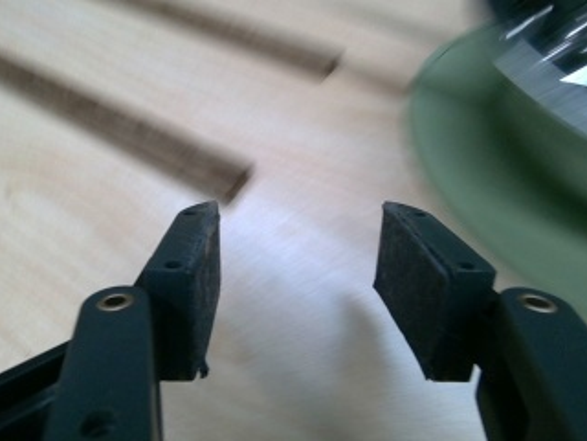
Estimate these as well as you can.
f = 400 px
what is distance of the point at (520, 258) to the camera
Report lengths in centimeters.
12.8 cm or so.

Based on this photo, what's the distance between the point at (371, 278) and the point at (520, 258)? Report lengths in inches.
1.8 in or so.

